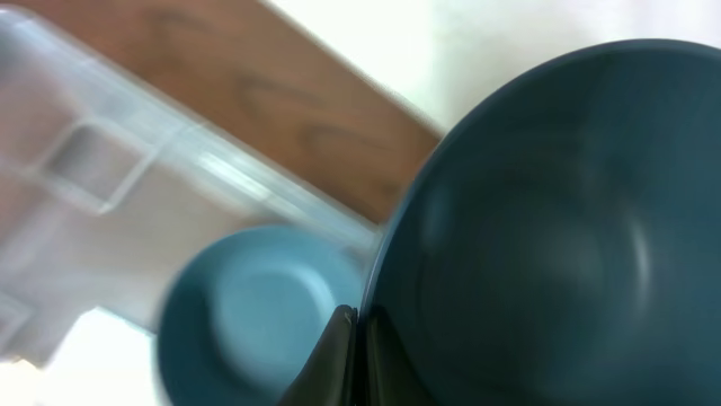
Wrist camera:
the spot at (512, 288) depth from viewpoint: 5.6 inches
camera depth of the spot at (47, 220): 13.0 inches
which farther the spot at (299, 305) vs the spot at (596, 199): the spot at (299, 305)
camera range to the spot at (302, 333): 13.4 inches
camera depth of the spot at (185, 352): 11.2 inches
